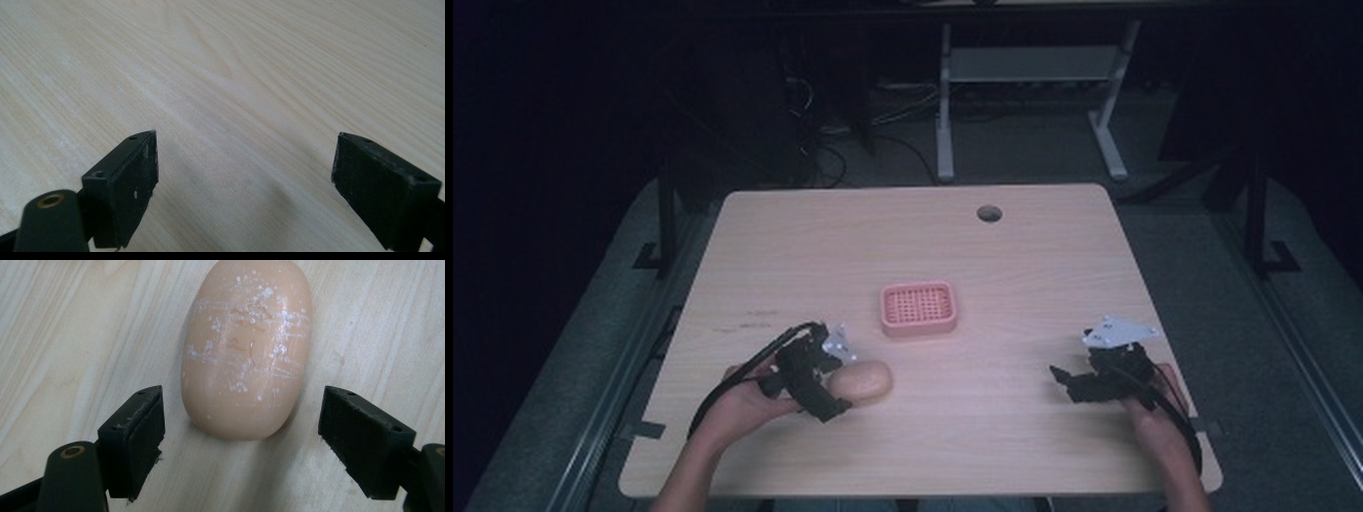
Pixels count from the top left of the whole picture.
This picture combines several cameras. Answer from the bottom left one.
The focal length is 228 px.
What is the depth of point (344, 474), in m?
0.12
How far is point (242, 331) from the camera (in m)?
0.10
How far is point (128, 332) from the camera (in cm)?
13.1
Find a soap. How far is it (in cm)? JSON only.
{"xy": [246, 346], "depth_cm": 9.7}
